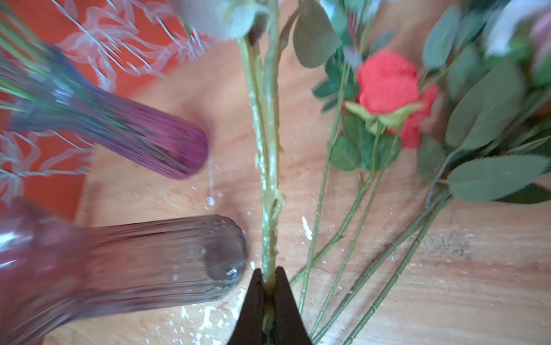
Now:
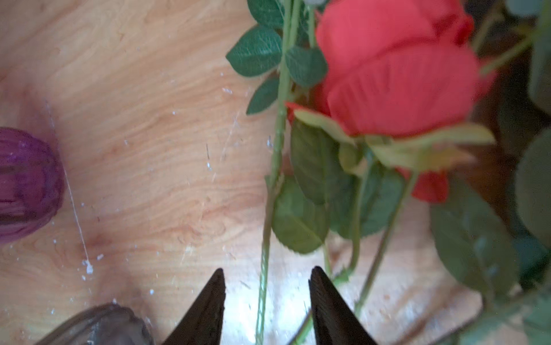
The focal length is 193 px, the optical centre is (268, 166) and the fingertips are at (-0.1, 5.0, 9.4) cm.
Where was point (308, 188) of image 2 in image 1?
[349, 138]
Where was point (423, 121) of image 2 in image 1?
[398, 104]
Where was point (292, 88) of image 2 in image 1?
[344, 98]
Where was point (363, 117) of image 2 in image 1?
[375, 105]
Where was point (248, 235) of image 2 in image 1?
[313, 177]
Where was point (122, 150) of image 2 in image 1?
[246, 136]
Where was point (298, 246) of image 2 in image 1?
[343, 166]
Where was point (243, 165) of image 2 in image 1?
[314, 140]
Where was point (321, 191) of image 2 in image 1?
[356, 142]
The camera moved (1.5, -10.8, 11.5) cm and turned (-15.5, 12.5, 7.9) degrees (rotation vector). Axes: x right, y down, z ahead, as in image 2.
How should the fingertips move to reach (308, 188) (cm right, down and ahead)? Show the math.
Match in image 1: (349, 138)
Lens distortion: small
Without the rotation = (349, 138) rotated by (15.5, -12.5, -7.9) degrees = (299, 76)
Shift in y = 76 − 188 = -112 px
Pixels from centre = 76 − 166 = -90 px
Depth = (focal length × move down − pixels from centre × move ahead) / shift = (193 × (-10.8) − (-90) × 11.5) / (-112) = (-2084.4 − (-1035)) / (-112) = -1049.4 / (-112) = 9.4 cm
Right of the camera = (x − centre x) × depth / focal length = (308 − 268) × 9.4 / 193 = 1.9 cm
Down from the camera = (y − centre y) × depth / focal length = (188 − 166) × 9.4 / 193 = 1.1 cm
From the fingertips = (right, down, depth) − fingertips = (1.9, 1.1, 9.4) − (-0.1, 5.0, 9.4) = (2.0, -3.9, 0.0) cm
Would the fingertips close on that exact spot? no
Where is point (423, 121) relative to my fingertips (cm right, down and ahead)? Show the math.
Match in image 1: (398, 104)
Lens distortion: small, but non-square pixels can throw off triangulation
Estimated depth ≈ 7.6 cm
Right of the camera = (x − centre x) × depth / focal length = (423 − 268) × 7.6 / 193 = 6.1 cm
Down from the camera = (y − centre y) × depth / focal length = (121 − 166) × 7.6 / 193 = -1.8 cm
From the fingertips = (right, down, depth) − fingertips = (6.1, -1.8, 7.6) − (-0.1, 5.0, 9.4) = (6.2, -6.8, -1.8) cm
Would the fingertips close on that exact spot? no
